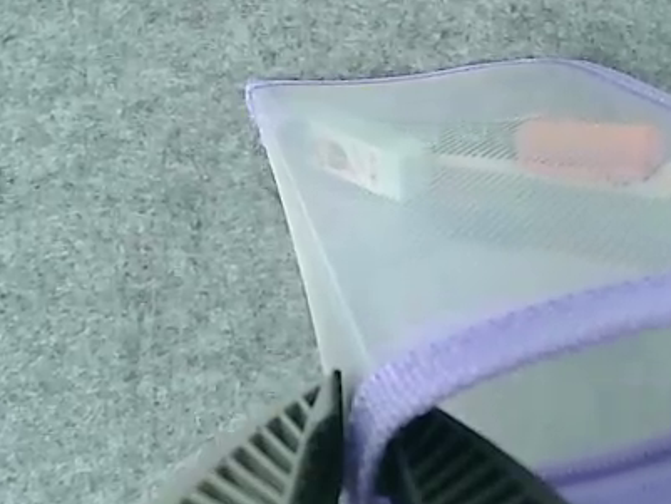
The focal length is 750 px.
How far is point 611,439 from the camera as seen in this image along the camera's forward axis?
246 mm

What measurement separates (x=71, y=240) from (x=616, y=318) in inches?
9.28

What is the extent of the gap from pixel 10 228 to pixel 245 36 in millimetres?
116

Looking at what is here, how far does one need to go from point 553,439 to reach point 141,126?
0.19m

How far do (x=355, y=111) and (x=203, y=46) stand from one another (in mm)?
72

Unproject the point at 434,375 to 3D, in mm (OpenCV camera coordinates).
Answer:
(14, 18, 108)

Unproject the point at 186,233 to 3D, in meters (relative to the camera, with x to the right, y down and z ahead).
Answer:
(-0.056, -0.007, 0.293)

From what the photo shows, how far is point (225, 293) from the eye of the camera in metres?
0.29

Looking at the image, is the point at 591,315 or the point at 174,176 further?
the point at 174,176

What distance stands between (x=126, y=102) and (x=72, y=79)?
0.02 metres

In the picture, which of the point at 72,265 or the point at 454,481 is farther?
the point at 72,265

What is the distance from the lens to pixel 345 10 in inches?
12.10

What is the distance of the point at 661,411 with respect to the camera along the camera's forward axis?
0.808 ft

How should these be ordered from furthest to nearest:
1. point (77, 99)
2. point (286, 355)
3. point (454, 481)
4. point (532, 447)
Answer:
point (77, 99), point (286, 355), point (532, 447), point (454, 481)

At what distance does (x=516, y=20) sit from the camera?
302 mm

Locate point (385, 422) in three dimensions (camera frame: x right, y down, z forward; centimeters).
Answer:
(0.7, 2.6, 11.2)

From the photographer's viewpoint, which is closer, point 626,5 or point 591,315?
point 591,315

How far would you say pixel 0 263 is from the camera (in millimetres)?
295

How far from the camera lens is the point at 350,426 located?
12.1 cm

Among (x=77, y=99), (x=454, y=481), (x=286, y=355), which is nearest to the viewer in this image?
(x=454, y=481)

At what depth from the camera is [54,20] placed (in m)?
0.31

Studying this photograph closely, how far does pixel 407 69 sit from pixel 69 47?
5.23 inches

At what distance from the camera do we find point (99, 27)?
312mm
